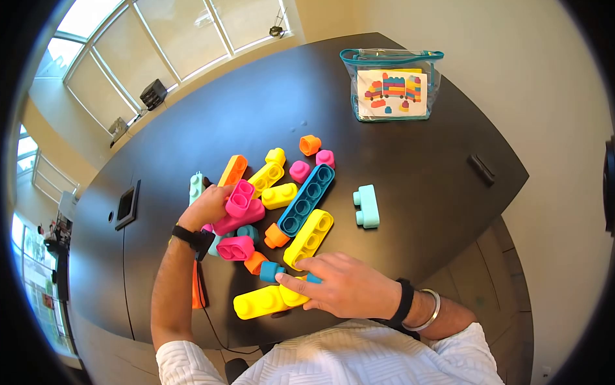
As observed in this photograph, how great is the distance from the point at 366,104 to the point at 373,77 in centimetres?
8.3

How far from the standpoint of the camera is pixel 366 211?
39.7 centimetres

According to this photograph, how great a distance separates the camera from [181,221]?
0.32 metres

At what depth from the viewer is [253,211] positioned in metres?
0.44

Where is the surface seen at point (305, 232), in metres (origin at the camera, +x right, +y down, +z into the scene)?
(-0.004, 0.081, 0.400)

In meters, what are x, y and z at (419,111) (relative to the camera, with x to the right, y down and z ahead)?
(0.334, -0.242, 0.497)

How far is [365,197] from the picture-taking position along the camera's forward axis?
40.8 centimetres

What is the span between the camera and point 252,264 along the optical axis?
15.61 inches

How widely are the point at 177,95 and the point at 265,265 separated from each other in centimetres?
238.7

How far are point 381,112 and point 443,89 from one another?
10.89 inches

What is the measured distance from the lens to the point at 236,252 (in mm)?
388

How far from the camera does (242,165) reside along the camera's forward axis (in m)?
0.55

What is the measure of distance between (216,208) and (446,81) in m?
0.84

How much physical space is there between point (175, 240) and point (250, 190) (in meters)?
0.20

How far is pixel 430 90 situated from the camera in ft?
1.53

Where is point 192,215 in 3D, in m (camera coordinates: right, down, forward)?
(-0.214, 0.044, 0.327)

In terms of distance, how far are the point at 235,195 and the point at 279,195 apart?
102mm

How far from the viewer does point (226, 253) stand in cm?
40.0
